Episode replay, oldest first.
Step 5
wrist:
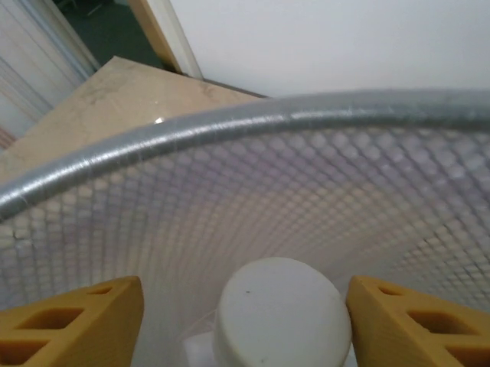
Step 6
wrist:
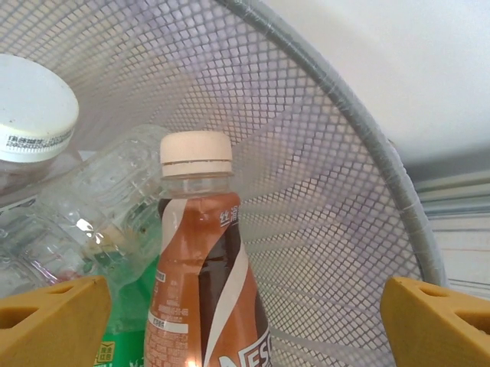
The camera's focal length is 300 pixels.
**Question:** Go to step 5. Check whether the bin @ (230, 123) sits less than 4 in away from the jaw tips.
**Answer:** Yes

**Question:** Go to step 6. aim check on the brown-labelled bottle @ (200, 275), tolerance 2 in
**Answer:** Yes

